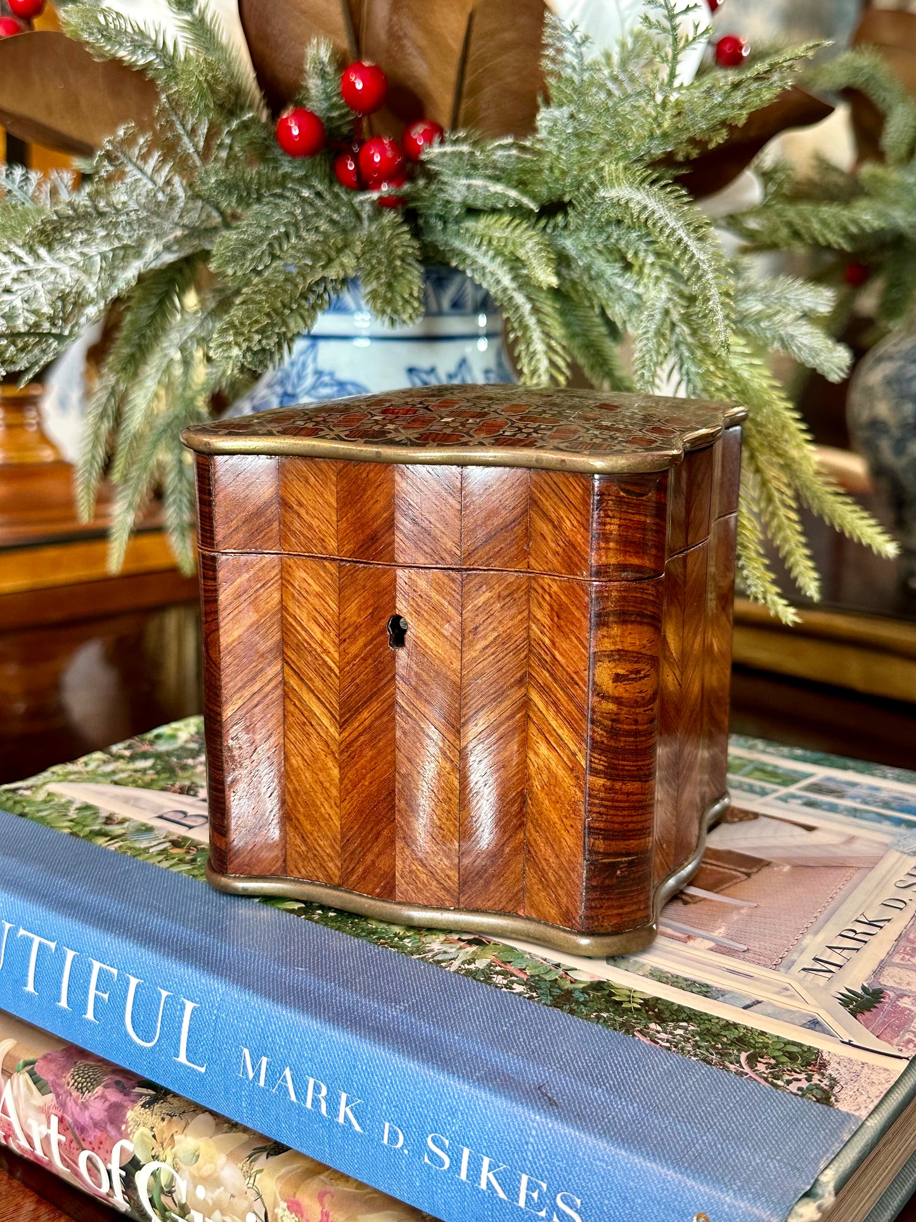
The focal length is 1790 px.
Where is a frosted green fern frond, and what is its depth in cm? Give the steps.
Location: (127, 368)
Endpoints: (81, 517), (181, 260)
Size in the image = √((181 − 81)² + (517 − 260)²) = 276 px
Actual size ≈ 9.5 cm
Distance = focal length × actual size ÷ size in the image = 1790 × 9.5 ÷ 276 = 61.6 cm
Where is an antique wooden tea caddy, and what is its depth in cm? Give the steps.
Location: (468, 655)
Endpoints: (463, 929), (473, 386)
Size in the image = √((473 − 463)² + (929 − 386)²) = 543 px
Actual size ≈ 14.2 cm
Distance = focal length × actual size ÷ size in the image = 1790 × 14.2 ÷ 543 = 46.8 cm
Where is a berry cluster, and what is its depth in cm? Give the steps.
Location: (366, 153)
Endpoints: (287, 110), (418, 160)
Size in the image = √((418 − 287)² + (160 − 110)²) = 140 px
Actual size ≈ 4.3 cm
Distance = focal length × actual size ÷ size in the image = 1790 × 4.3 ÷ 140 = 55.0 cm
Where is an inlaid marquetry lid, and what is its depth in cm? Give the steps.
Location: (480, 430)
Endpoints: (182, 435), (744, 416)
Size in the image = √((744 − 182)² + (435 − 416)²) = 562 px
Actual size ≈ 14.6 cm
Distance = focal length × actual size ÷ size in the image = 1790 × 14.6 ÷ 562 = 46.5 cm
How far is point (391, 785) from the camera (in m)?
0.477
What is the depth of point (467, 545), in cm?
45.7
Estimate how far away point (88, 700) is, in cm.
67.9
